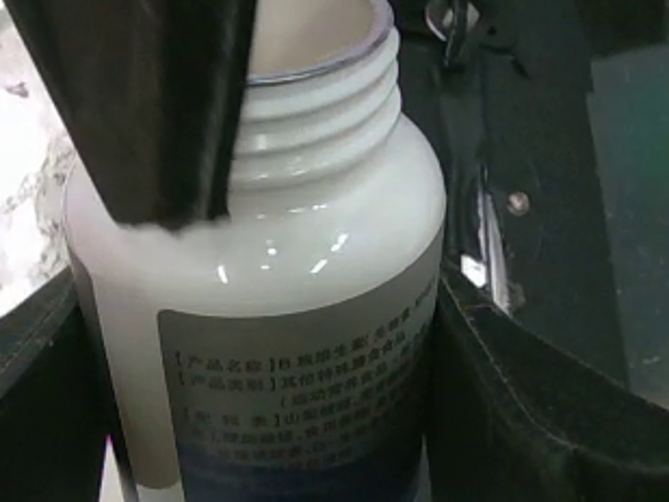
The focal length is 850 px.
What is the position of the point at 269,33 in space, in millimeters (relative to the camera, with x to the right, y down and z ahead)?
(-8, -27, 102)

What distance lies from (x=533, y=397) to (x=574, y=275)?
12.13 inches

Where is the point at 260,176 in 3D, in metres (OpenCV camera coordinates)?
(-0.008, -0.008, 0.090)

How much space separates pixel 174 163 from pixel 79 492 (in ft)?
0.219

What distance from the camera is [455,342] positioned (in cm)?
10.8

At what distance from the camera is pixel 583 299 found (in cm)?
38.0

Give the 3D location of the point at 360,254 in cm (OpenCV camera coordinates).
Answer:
(0.3, 0.0, 9.7)

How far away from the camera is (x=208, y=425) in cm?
10.5

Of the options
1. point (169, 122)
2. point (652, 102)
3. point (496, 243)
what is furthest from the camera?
point (652, 102)

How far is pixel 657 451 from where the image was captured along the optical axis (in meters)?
0.069

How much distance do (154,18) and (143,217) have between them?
0.024 meters

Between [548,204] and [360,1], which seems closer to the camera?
[360,1]

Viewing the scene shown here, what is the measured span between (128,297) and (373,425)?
0.037m

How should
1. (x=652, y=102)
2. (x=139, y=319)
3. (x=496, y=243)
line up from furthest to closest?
1. (x=652, y=102)
2. (x=496, y=243)
3. (x=139, y=319)

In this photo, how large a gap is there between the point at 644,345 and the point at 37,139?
0.273 meters

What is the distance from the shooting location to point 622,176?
0.414m

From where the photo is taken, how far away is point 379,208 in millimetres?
99

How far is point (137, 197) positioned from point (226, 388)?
0.105 feet

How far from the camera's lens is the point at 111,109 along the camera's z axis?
7.2 centimetres

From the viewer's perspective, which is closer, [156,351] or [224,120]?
[224,120]

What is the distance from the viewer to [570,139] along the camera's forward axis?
41.2 centimetres

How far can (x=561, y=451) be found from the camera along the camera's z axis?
69 mm
